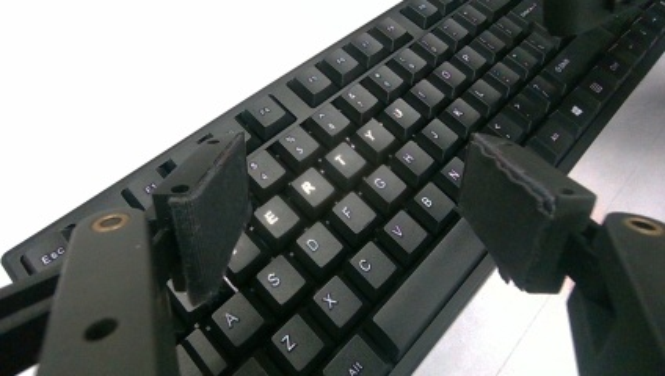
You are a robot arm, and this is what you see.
(1) Could you figure out which of the spot at (331, 24) and the spot at (72, 268) is farther away?
Solution: The spot at (331, 24)
(2) Report the depth value at the spot at (228, 193). Measure in metres. A rough figure will do.
Solution: 0.09 m
(3) Based on this photo, what's the distance between the spot at (228, 193) and the spot at (229, 57), in metres? A rough figure will do.
Solution: 0.13 m
(4) Relative to the spot at (541, 348), how far back does the spot at (134, 47) sit, in metres? A rough figure will do.
Solution: 0.05 m
(5) Along the viewing direction, how far away is the spot at (83, 74), in metres? A rough figure will do.
Solution: 0.18 m
(6) I'd like to know the distance between the spot at (541, 348) and the spot at (72, 268). Measure in metres. A rough figure will do.
Solution: 0.16 m
